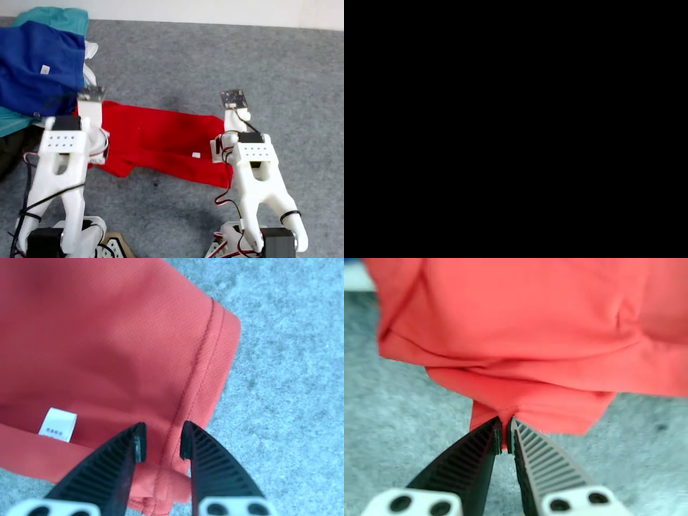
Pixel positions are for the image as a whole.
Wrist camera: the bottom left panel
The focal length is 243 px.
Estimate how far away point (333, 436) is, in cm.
15.7
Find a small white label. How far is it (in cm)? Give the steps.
Position in the image: (58, 425)
Opposite edges: (43, 420), (73, 428)
Span in the image = sqrt((73 - 43)^2 + (428 - 420)^2) = 31 px
Physical span: about 1.7 cm
Depth = focal length * physical span / span in the image = 243 * 1.7 / 31 = 13.3 cm
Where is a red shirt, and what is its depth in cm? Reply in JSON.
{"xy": [108, 348], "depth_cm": 12.9}
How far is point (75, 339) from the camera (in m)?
0.13
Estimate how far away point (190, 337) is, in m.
0.13
